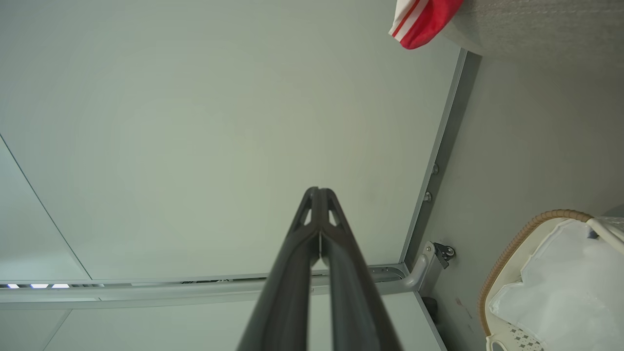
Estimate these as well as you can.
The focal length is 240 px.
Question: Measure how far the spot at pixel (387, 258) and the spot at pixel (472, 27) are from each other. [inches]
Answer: 33.6 in

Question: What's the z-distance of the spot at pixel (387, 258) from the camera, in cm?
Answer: 93.1 cm

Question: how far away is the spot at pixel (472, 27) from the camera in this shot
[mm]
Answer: 235 mm

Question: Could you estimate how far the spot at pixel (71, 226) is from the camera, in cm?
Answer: 71.2 cm

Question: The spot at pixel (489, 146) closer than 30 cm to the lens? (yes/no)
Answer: No

